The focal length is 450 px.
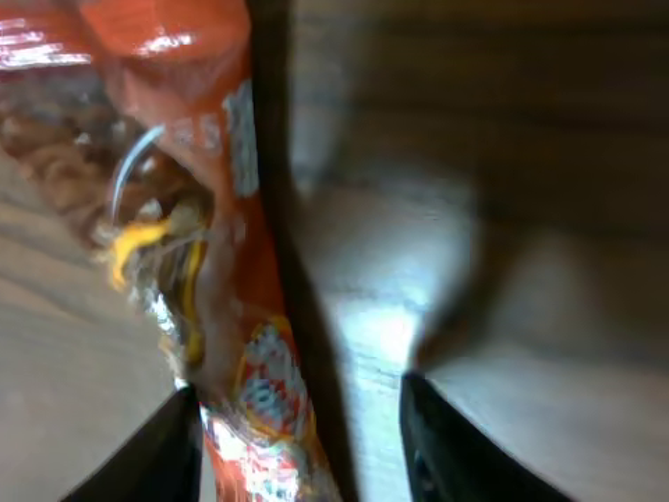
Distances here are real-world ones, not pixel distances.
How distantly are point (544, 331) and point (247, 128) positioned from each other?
6.4cm

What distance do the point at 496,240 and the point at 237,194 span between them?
4.5cm

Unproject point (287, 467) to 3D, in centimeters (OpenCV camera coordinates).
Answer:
(-1.1, 4.9, 10.2)

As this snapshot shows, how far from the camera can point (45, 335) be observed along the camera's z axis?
13.9cm

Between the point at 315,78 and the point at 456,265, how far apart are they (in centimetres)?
4.1

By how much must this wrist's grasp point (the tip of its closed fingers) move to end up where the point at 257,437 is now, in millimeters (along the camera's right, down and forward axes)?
(-6, 5, 1)

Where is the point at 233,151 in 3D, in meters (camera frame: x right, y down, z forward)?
(-0.017, -0.016, 0.073)

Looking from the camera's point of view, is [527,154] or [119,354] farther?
[119,354]

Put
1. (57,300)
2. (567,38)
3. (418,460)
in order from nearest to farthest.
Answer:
1. (567,38)
2. (418,460)
3. (57,300)

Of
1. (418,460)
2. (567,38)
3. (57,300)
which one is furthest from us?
(57,300)

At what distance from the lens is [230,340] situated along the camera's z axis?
0.09 metres

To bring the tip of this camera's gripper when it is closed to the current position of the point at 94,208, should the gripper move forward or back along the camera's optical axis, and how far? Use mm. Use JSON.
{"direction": "back", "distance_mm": 24}

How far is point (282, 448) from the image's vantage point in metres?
0.10

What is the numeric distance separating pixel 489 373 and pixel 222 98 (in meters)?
0.07

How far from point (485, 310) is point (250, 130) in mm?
54

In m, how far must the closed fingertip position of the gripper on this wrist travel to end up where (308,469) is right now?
0.02

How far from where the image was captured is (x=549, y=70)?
6.6 centimetres

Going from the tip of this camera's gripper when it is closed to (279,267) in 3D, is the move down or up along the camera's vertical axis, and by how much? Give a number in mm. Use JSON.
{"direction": "up", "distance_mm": 31}

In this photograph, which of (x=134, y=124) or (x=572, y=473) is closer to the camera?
(x=134, y=124)

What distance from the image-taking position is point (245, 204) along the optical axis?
0.08 m

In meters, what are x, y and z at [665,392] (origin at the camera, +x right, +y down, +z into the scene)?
(0.057, 0.025, 0.084)

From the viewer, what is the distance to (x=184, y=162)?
0.226 feet

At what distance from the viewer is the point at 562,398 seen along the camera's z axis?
91mm

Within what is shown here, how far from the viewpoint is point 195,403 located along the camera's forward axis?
0.09 m

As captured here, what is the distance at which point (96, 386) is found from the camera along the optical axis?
14.4cm

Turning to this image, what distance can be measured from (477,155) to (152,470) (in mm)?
68
